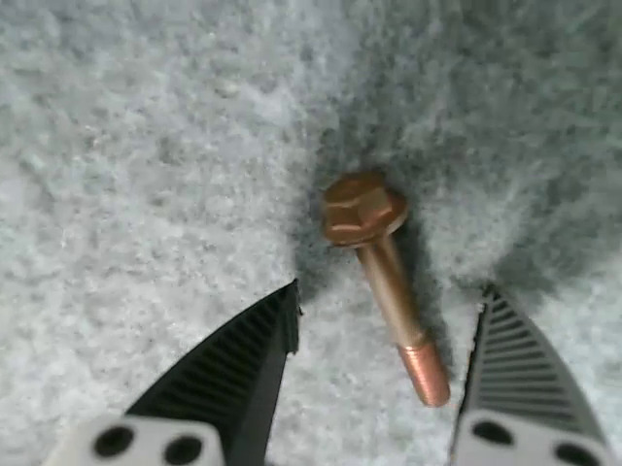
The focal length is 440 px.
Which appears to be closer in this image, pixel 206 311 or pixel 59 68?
pixel 59 68

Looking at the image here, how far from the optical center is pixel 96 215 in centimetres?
11.5

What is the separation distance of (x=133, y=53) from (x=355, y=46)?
48mm

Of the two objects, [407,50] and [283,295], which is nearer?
[407,50]

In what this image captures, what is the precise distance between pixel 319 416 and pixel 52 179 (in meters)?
0.100

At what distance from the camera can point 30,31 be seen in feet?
0.318

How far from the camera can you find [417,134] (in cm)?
9.4

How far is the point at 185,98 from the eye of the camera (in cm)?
9.8

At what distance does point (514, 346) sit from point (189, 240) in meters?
0.081

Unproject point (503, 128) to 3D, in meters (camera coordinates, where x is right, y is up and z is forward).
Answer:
(0.040, 0.022, 0.091)

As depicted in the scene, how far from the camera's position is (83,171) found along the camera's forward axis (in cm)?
11.0

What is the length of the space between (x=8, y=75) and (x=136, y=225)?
0.147 ft

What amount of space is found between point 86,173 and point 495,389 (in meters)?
0.104

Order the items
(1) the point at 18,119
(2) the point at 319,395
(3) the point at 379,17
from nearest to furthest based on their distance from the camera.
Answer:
(3) the point at 379,17, (1) the point at 18,119, (2) the point at 319,395

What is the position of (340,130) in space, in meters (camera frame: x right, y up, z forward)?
(0.007, 0.023, 0.096)

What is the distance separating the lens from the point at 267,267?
114 mm

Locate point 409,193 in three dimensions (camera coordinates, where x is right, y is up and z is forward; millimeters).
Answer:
(23, 9, 100)

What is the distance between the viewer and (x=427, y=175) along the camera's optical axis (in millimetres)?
97

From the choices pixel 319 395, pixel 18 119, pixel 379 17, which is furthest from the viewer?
pixel 319 395

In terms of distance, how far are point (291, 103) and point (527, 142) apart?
5.0cm

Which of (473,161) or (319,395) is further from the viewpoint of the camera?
(319,395)

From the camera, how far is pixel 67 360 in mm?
140

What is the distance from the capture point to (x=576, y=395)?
0.256 ft
